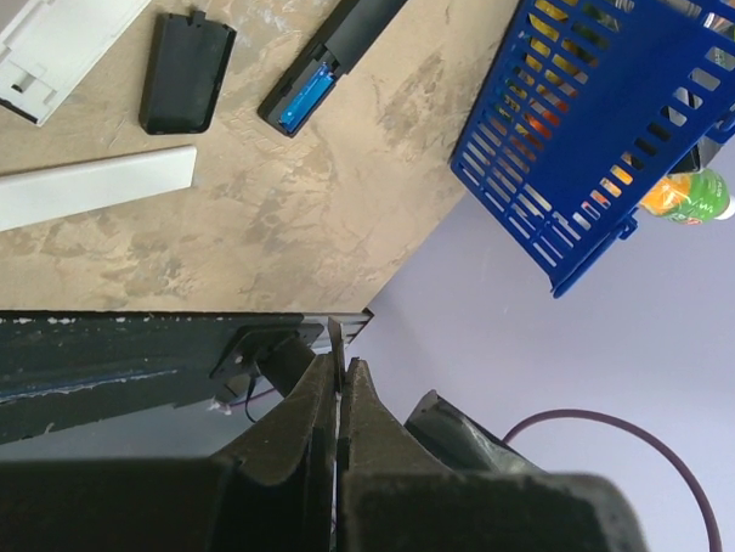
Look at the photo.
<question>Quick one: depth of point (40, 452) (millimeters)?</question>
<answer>354 millimeters.</answer>
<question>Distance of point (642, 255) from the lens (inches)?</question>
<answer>27.5 inches.</answer>
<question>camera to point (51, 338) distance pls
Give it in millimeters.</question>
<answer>285 millimeters.</answer>
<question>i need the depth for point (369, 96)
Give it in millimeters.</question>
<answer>365 millimeters.</answer>
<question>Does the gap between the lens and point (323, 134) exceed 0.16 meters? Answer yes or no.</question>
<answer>Yes.</answer>
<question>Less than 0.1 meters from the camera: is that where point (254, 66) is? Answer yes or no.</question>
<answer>No.</answer>
